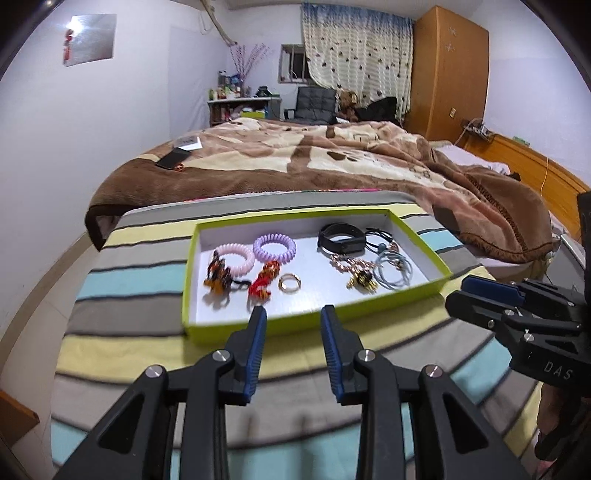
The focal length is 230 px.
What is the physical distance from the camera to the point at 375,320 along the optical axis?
0.666 ft

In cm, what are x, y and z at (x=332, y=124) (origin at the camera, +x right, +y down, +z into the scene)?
(40.7, -131.8, 202.3)

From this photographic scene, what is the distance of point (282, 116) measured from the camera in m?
2.199

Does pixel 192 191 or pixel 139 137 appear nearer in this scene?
pixel 192 191

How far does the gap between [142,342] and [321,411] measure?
166mm

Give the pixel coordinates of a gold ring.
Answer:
(288, 283)

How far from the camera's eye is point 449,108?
1269 mm

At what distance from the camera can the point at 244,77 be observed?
2077 mm

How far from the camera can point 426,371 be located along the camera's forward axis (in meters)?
0.064

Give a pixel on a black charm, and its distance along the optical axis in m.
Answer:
(360,275), 0.236 m

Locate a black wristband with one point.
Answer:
(341,238)

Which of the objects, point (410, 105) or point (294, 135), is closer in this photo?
point (294, 135)

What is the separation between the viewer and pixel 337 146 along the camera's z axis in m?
0.987

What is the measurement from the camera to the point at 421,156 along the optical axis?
1.048 meters

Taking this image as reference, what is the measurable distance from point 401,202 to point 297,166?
0.422 m

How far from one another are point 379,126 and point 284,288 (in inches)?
56.63

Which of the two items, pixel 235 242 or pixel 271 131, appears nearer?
pixel 235 242

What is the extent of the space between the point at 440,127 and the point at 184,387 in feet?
7.144

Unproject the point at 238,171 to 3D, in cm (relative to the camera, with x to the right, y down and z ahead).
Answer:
(-17.1, -26.1, 67.3)

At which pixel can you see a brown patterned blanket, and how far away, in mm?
[331, 155], 822 mm

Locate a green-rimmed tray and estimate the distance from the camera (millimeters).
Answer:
(222, 330), 162 millimeters

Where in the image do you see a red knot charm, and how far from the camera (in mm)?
[264,282], 224 mm

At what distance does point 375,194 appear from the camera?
1.417 feet
